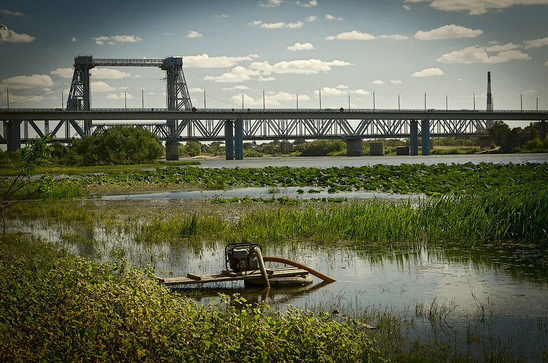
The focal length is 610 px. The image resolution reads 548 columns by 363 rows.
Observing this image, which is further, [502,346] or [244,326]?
[502,346]

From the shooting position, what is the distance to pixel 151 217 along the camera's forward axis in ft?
74.3

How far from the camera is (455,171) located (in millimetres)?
43438

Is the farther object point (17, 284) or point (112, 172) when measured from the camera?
point (112, 172)

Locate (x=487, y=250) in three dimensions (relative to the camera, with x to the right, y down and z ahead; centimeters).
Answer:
(538, 173, 1549)

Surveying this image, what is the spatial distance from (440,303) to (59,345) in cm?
689

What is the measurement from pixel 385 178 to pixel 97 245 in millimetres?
26316

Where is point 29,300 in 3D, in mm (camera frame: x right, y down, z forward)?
(-3042, 1483, 7625)

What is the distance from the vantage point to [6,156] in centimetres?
6519

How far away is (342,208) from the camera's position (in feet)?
78.2

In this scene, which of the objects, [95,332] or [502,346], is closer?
[95,332]

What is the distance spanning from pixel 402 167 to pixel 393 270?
113ft

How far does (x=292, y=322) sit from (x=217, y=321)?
86 cm

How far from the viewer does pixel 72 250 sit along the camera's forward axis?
16.1 metres

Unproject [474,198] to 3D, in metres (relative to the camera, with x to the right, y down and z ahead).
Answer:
(6.07, 0.52, 18.58)

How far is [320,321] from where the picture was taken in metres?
7.63

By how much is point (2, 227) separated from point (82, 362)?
1696cm

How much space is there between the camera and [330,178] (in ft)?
134

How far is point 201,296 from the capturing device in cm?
1128

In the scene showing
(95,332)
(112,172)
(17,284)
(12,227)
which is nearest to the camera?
(95,332)

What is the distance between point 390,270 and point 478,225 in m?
4.45

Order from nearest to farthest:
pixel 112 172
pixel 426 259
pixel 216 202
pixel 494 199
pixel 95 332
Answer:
pixel 95 332 → pixel 426 259 → pixel 494 199 → pixel 216 202 → pixel 112 172

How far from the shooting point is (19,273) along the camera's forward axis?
8.86m
